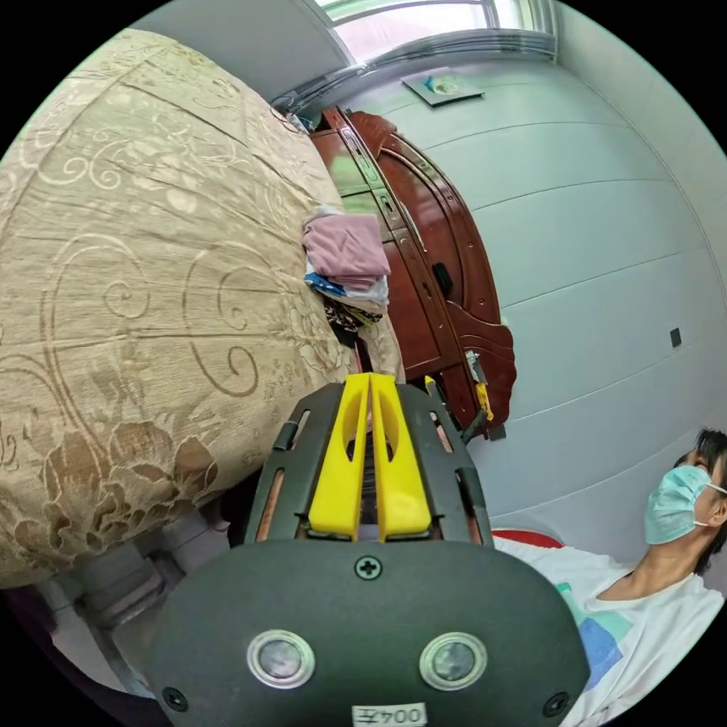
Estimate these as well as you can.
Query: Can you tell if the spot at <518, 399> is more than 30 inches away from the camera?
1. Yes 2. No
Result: 1.
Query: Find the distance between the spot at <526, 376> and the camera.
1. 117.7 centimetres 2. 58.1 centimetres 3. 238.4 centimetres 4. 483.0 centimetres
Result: 1.
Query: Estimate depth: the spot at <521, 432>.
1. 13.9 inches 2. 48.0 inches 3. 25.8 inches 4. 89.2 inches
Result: 2.
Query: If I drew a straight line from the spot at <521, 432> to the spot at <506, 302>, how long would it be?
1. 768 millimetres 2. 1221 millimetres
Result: 1.
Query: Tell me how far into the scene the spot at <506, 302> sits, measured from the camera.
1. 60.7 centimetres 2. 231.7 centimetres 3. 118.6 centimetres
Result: 3.
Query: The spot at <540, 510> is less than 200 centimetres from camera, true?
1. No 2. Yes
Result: 2.
